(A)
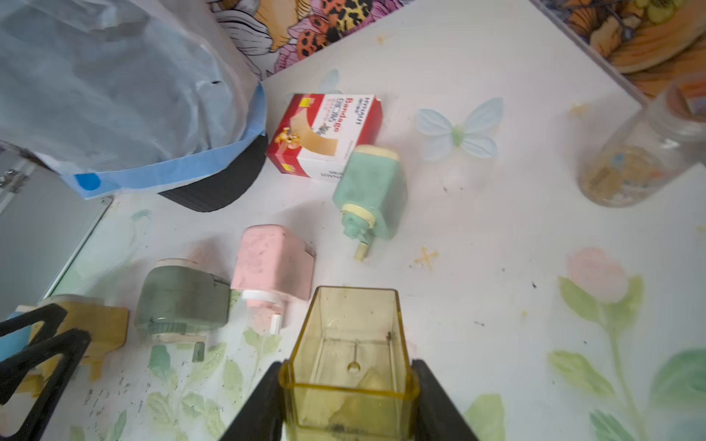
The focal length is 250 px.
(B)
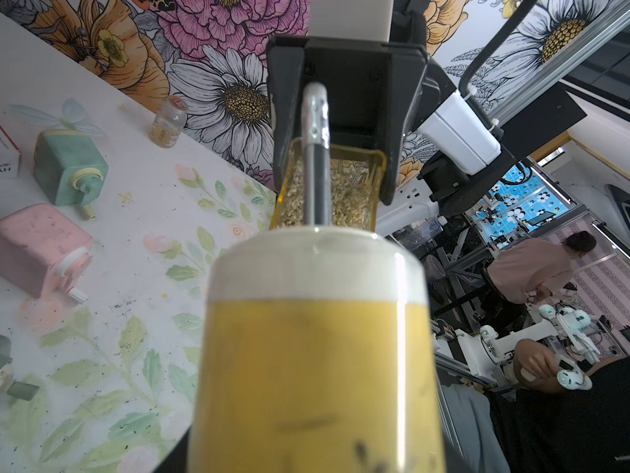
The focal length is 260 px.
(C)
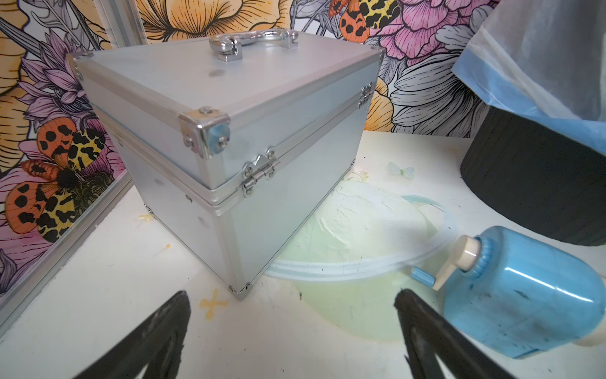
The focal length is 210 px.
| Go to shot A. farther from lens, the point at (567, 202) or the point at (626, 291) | the point at (567, 202) |
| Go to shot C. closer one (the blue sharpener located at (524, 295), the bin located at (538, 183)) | the blue sharpener |
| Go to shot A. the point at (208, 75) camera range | 25 centimeters |
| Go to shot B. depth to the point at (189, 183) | 56 centimeters |
